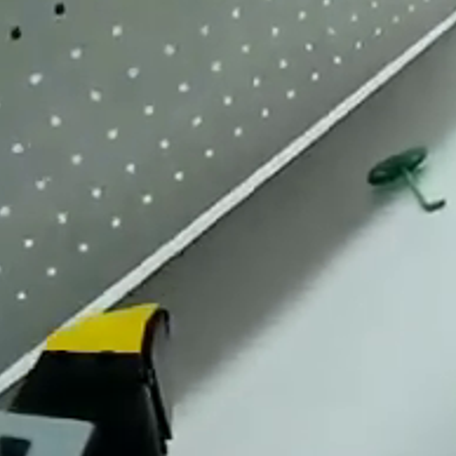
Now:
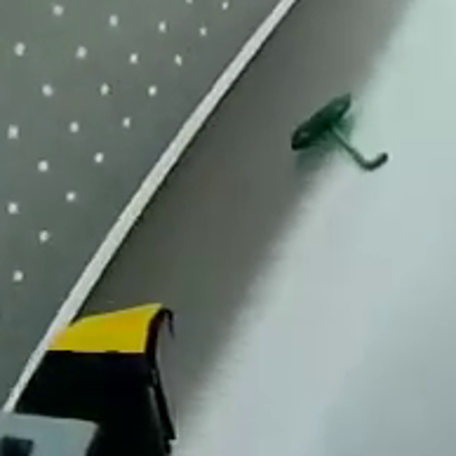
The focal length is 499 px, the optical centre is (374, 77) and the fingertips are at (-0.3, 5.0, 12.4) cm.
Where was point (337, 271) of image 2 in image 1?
[379, 286]
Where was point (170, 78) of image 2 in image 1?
[255, 126]
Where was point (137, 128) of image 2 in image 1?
[217, 159]
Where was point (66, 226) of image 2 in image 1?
[137, 221]
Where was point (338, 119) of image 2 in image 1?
[412, 166]
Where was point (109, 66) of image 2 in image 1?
[205, 103]
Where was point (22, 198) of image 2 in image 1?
[106, 187]
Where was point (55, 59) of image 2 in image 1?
[161, 87]
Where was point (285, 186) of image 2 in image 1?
[356, 213]
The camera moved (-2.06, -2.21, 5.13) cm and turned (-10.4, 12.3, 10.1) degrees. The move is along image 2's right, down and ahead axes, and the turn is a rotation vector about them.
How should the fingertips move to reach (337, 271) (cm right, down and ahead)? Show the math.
Same point in image 1: (379, 286)
Lens distortion: noticeable, but triangulation still works here
With the camera's turn undone = (379, 286) rotated by (10.4, -12.3, -10.1) degrees = (301, 194)
Parallax in y = 194 − 271 = -77 px
Pixels from centre = 194 − 77 = 117 px
Depth = (focal length × move down − pixels from centre × move ahead) ÷ parallax = (499 × (-2.21) − 117 × 5.13) ÷ (-77) = (-1102.79 − 600.21) ÷ (-77) = -1703 ÷ (-77) = 22.1 cm
Right of the camera ≈ -1.7 cm
Down from the camera ≈ 9.1 cm
From the fingertips = (right, down, depth) − fingertips = (-1.7, 9.1, 22.1) − (-0.3, 5.0, 12.4) = (-1.4, 4.1, 9.7) cm
Would the fingertips close on that exact spot? no
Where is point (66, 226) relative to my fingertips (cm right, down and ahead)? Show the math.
Same point in image 1: (137, 221)
Lens distortion: too large to triangulate
Estimated depth ≈ 21.3 cm
Right of the camera ≈ -15.8 cm
Down from the camera ≈ 7.7 cm
From the fingertips = (right, down, depth) − fingertips = (-15.8, 7.7, 21.3) − (-0.3, 5.0, 12.4) = (-15.5, 2.7, 8.9) cm
Would the fingertips close on that exact spot? no
